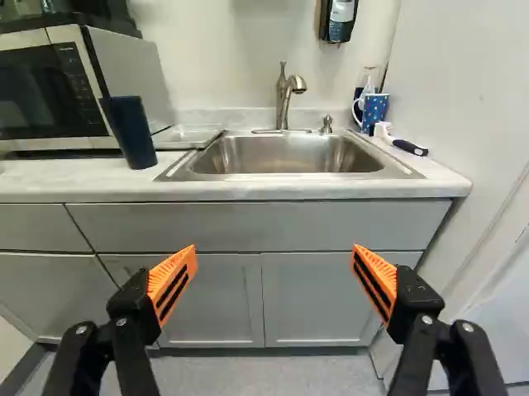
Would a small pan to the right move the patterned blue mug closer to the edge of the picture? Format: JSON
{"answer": "no"}
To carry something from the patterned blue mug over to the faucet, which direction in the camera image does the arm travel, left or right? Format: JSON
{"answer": "left"}
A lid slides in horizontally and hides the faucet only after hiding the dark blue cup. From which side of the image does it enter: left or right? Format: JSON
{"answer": "left"}
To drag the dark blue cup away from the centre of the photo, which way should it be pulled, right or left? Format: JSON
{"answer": "left"}
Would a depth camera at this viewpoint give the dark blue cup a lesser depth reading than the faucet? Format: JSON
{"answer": "yes"}
